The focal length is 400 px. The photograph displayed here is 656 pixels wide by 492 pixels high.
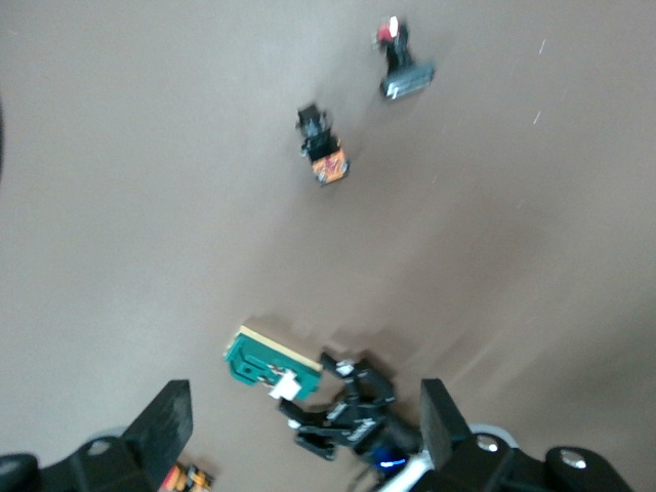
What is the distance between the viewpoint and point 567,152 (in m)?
0.430

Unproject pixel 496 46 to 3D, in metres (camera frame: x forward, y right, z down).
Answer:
(0.389, 0.164, -0.199)

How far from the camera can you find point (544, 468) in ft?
0.327

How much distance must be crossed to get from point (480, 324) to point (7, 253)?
58.3 cm

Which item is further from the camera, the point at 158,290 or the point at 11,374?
the point at 11,374

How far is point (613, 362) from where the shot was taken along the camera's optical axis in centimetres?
53.8

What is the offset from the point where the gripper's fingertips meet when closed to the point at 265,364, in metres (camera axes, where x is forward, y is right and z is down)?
(0.309, -0.066, 0.080)

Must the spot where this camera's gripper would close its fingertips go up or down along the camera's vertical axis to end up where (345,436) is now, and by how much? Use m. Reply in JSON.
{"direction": "down", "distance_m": 0.184}

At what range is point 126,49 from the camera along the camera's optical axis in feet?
1.264

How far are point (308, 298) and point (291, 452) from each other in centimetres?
26.3

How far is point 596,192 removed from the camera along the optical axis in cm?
44.7

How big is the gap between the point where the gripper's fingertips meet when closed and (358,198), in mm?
306

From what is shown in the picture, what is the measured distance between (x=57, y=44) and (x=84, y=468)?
433 mm

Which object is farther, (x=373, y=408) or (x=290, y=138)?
(x=373, y=408)

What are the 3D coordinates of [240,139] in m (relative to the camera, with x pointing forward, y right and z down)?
(0.419, -0.096, -0.114)

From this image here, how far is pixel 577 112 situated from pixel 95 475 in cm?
49.1

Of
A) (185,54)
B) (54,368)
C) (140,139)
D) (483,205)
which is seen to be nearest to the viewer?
(185,54)

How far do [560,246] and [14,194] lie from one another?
63.0cm

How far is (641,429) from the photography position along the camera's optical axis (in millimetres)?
585

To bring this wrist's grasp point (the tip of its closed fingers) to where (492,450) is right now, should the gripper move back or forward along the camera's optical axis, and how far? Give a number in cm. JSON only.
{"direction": "back", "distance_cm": 6.4}

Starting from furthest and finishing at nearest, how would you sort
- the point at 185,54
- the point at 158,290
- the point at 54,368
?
the point at 54,368, the point at 158,290, the point at 185,54

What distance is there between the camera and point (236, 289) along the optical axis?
19.07 inches

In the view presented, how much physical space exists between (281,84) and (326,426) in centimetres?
41.4

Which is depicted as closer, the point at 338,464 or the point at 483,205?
the point at 483,205

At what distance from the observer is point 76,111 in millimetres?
406

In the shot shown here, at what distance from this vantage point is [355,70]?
0.395m

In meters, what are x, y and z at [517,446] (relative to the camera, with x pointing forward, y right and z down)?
(0.587, 0.278, 0.297)
